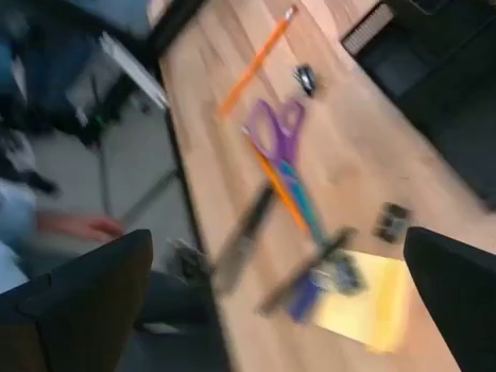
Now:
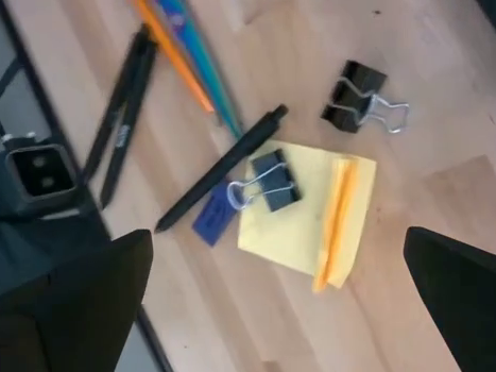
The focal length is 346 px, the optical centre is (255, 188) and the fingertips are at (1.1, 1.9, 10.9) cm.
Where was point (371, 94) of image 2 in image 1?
[404, 221]
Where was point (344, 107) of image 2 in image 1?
[389, 228]
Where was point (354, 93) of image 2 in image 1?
[394, 220]
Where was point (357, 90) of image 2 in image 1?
[396, 219]
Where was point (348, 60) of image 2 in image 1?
[391, 203]
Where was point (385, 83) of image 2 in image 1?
[411, 214]
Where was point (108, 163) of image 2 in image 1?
[232, 264]
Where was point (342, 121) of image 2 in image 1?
[388, 236]
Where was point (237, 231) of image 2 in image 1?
[316, 313]
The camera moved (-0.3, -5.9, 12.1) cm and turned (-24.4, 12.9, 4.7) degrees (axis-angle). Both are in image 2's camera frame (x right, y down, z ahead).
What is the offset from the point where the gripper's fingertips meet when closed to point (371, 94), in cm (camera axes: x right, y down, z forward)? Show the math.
Match in image 1: (404, 221)
Lens distortion: small
Without the rotation = (404, 221) rotated by (24.4, -12.9, -4.7) degrees = (319, 62)
Parallax in x = 319 - 371 = -52 px
Pixels from centre = 319 - 255 = 64 px
Depth = (focal length * move right - pixels from centre * move ahead) / parallax = (346 * (-0.3) - 64 * 12.1) / (-52) = (-103.8 - 774.4) / (-52) = -878.2 / (-52) = 16.9 cm
Right of the camera = (x - centre x) * depth / focal length = (371 - 255) * 16.9 / 346 = 5.7 cm
Down from the camera = (y - centre y) * depth / focal length = (94 - 188) * 16.9 / 346 = -4.6 cm
From the fingertips = (right, down, depth) - fingertips = (5.7, -4.6, 16.9) - (1.1, 1.9, 10.9) = (4.6, -6.5, 6.0) cm
Would the fingertips close on that exact spot? no
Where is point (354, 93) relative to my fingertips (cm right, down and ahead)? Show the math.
Match in image 1: (394, 220)
Lens distortion: small
Without the rotation = (394, 220) rotated by (24.4, -12.9, -4.7) degrees = (310, 62)
Parallax in x = 310 - 354 = -44 px
Pixels from centre = 310 - 255 = 55 px
Depth = (focal length * move right - pixels from centre * move ahead) / parallax = (346 * (-0.3) - 55 * 12.1) / (-44) = (-103.8 - 665.5) / (-44) = -769.3 / (-44) = 17.5 cm
Right of the camera = (x - centre x) * depth / focal length = (354 - 255) * 17.5 / 346 = 5.0 cm
Down from the camera = (y - centre y) * depth / focal length = (93 - 188) * 17.5 / 346 = -4.8 cm
From the fingertips = (right, down, depth) - fingertips = (5.0, -4.8, 17.5) - (1.1, 1.9, 10.9) = (3.9, -6.7, 6.6) cm
Would the fingertips close on that exact spot? no
